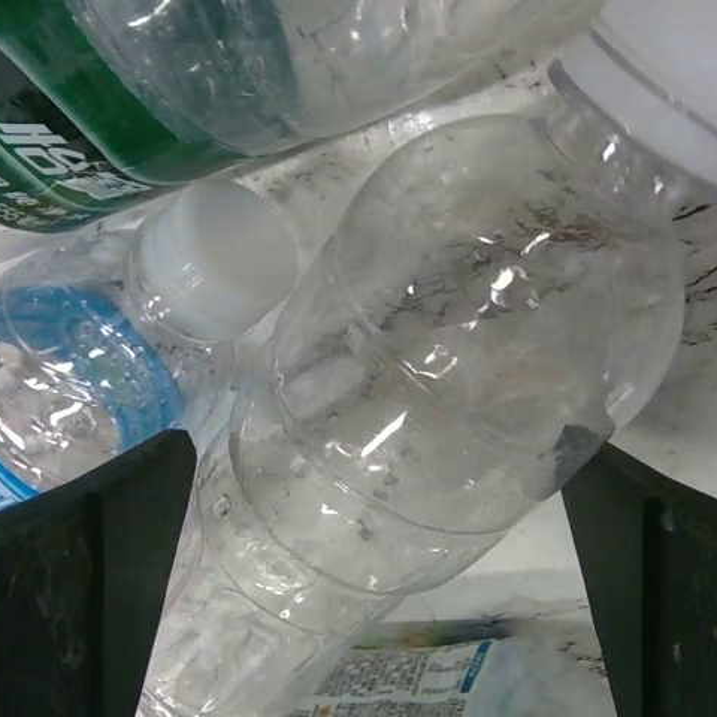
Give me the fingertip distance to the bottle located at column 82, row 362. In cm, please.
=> Approx. 7.2 cm.
